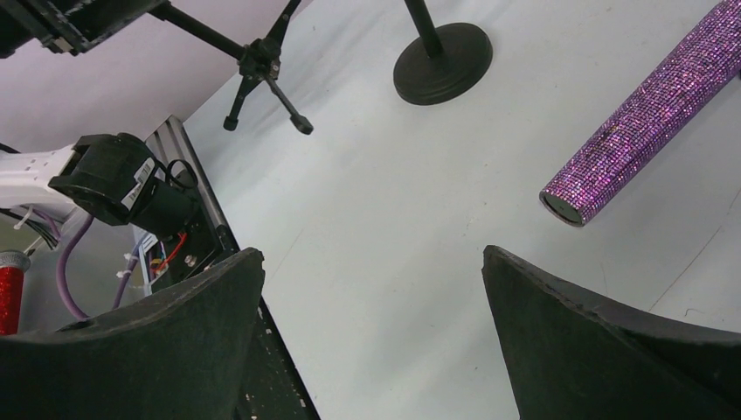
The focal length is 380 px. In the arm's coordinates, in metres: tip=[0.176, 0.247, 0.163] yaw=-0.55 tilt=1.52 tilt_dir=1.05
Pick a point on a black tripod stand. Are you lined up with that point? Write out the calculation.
Black tripod stand: at (258, 56)
Spot straight below the gripper: (474, 351)
Error right in the image ≈ -0.138 m
Error up in the image ≈ 0.267 m
Image right, in the arm's axes = (cos(yaw), sin(yaw)) = (cos(-0.55), sin(-0.55)) = (0.853, -0.523)
Image up, in the arm's axes = (-sin(yaw), cos(yaw)) = (0.523, 0.853)
Move = error right × image right + error up × image up = -0.138 × (0.853, -0.523) + 0.267 × (0.523, 0.853) = (0.022, 0.300) m
Target = tip + move = (0.176, 0.247) + (0.022, 0.300) = (0.198, 0.547) m
Distance to move = √(0.022² + 0.300²) = 0.301 m
Lined up (within 0.02 m)? 0.301 ≥ 0.02, so no
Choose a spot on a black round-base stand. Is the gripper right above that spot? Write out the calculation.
Black round-base stand: at (443, 61)
Spot straight below the gripper: (474, 351)
Error right in the image ≈ 0.020 m, after correcting for the viewing angle (in raw pixels, the point is left of the landing spot)
Error up in the image ≈ 0.285 m
Image right, in the arm's axes = (cos(yaw), sin(yaw)) = (cos(-0.55), sin(-0.55)) = (0.853, -0.523)
Image up, in the arm's axes = (-sin(yaw), cos(yaw)) = (0.523, 0.853)
Move = error right × image right + error up × image up = 0.020 × (0.853, -0.523) + 0.285 × (0.523, 0.853) = (0.166, 0.233) m
Target = tip + move = (0.176, 0.247) + (0.166, 0.233) = (0.342, 0.480) m
Distance to move = √(0.166² + 0.233²) = 0.286 m
Lined up (within 0.02 m)? 0.286 ≥ 0.02, so no
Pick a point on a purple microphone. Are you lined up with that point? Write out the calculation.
Purple microphone: at (701, 66)
Spot straight below the gripper: (474, 351)
Error right in the image ≈ 0.184 m
Error up in the image ≈ 0.146 m
Image right, in the arm's axes = (cos(yaw), sin(yaw)) = (cos(-0.55), sin(-0.55)) = (0.853, -0.523)
Image up, in the arm's axes = (-sin(yaw), cos(yaw)) = (0.523, 0.853)
Move = error right × image right + error up × image up = 0.184 × (0.853, -0.523) + 0.146 × (0.523, 0.853) = (0.233, 0.028) m
Target = tip + move = (0.176, 0.247) + (0.233, 0.028) = (0.409, 0.275) m
Distance to move = √(0.233² + 0.028²) = 0.235 m
Lined up (within 0.02 m)? 0.235 ≥ 0.02, so no
